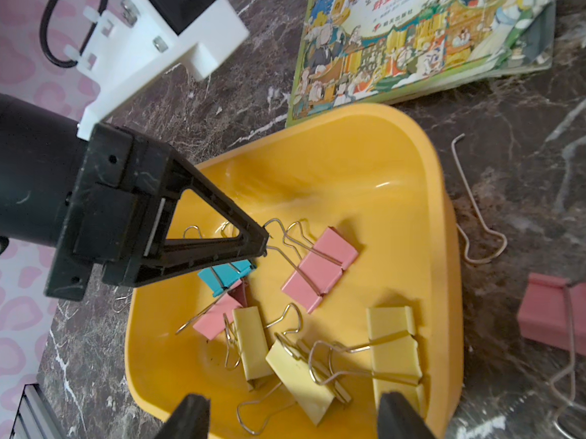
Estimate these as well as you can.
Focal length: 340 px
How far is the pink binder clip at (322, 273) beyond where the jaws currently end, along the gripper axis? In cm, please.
12.6 cm
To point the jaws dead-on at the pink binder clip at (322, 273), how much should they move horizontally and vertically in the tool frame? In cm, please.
2.2 cm to the right and 4.2 cm down
